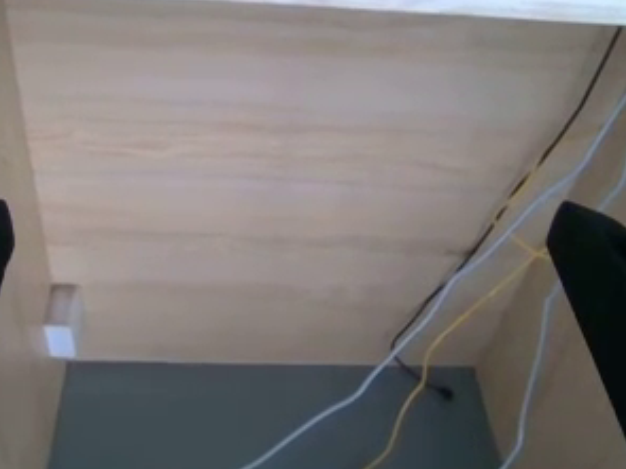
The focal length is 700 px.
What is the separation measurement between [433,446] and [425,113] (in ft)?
1.96

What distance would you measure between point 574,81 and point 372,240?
350mm

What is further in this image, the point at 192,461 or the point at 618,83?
the point at 192,461

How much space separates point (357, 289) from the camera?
117.2 centimetres

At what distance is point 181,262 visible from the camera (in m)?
1.08

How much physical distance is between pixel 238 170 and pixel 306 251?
194 millimetres

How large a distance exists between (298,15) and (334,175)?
24.6cm

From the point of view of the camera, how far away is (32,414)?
982mm

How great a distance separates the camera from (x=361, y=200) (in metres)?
1.03

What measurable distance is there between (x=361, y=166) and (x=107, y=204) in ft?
1.18

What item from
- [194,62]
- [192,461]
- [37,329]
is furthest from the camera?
[192,461]

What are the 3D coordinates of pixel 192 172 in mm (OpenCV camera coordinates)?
(-166, -82, 959)

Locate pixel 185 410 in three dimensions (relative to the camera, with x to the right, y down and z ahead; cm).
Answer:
(-22.0, 30.6, 120.5)

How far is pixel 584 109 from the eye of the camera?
951 mm

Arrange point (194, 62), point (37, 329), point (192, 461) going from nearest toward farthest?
point (194, 62), point (37, 329), point (192, 461)

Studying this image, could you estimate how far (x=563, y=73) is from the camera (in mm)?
919

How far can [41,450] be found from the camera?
41.00 inches

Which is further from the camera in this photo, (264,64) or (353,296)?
(353,296)

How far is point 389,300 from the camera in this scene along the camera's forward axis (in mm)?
1199

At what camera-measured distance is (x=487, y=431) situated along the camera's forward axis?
1.26 metres

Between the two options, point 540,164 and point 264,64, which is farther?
point 540,164

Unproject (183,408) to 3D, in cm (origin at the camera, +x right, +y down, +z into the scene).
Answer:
(-22.5, 30.3, 120.7)
